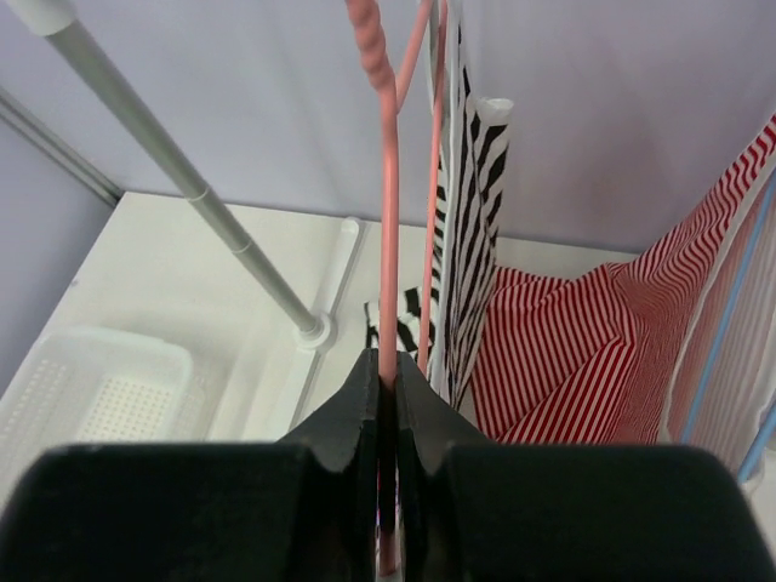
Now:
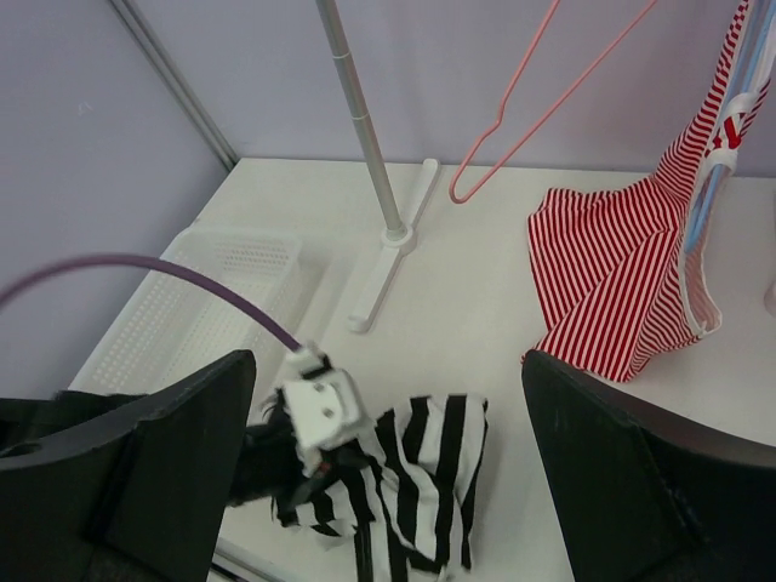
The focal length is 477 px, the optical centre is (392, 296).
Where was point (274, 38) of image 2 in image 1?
[129, 78]
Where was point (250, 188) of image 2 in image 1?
[137, 239]
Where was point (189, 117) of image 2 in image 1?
[44, 152]
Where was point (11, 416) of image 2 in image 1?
moved
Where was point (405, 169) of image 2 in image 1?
[322, 226]
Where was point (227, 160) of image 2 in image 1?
[107, 196]
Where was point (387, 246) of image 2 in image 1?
[301, 348]
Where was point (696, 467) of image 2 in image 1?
on the gripper
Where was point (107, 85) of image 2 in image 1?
out of view
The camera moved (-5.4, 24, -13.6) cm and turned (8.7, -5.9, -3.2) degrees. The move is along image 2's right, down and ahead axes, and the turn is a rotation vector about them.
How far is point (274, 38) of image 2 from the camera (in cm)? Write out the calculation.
Match in image 1: (129, 78)
Lens distortion: small
With the camera's turn undone = (129, 78) rotated by (-8.7, 5.9, 3.2) degrees = (211, 157)
Disparity in y = 157 - 38 = 119 px
Pixels from centre = 157 - 296 = -139 px
Depth = (focal length * move down - pixels from centre * move ahead) / disparity = (477 * 24 - (-139) * (-13.6)) / 119 = (11448 - 1890.4) / 119 = 9557.6 / 119 = 80.3 cm
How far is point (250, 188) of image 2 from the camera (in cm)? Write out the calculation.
Match in image 1: (137, 239)
Lens distortion: small
With the camera's turn undone = (137, 239) rotated by (-8.7, 5.9, 3.2) degrees = (200, 301)
Disparity in y = 301 - 188 = 113 px
Pixels from centre = 301 - 296 = 5 px
Depth = (focal length * move down - pixels from centre * move ahead) / disparity = (477 * 24 - 5 * (-13.6)) / 113 = (11448 - (-68)) / 113 = 11516 / 113 = 101.9 cm
